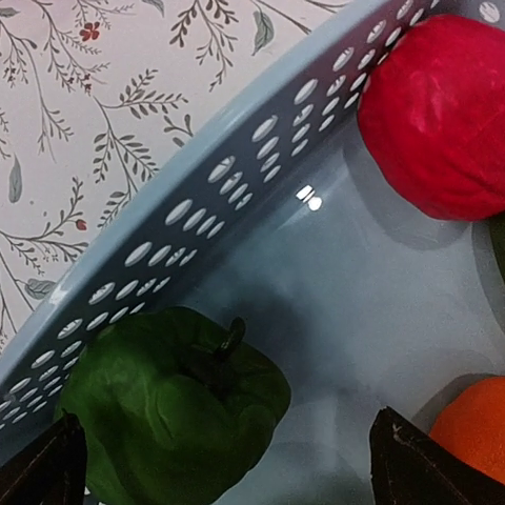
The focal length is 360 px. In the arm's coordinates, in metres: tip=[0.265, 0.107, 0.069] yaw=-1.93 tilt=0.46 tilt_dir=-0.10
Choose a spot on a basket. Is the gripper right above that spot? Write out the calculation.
Basket: at (274, 225)
Where the gripper would land: (227, 433)
Gap right in the picture ≈ 0.015 m
Gap up in the picture ≈ 0.063 m
Picture right, in the arm's axes = (cos(yaw), sin(yaw)) = (cos(-1.93), sin(-1.93)) = (-0.352, -0.936)
Picture up, in the arm's axes = (-sin(yaw), cos(yaw)) = (0.936, -0.352)
Move = gap right · picture right + gap up · picture up = 0.015 · (-0.352, -0.936) + 0.063 · (0.936, -0.352) = (0.054, -0.036) m
Goal = tip + move = (0.265, 0.107) + (0.054, -0.036) = (0.319, 0.071) m
Distance to move = √(0.054² + (-0.036)²) = 0.065 m
Lined up (within 0.02 m)? 0.065 ≥ 0.02, so no
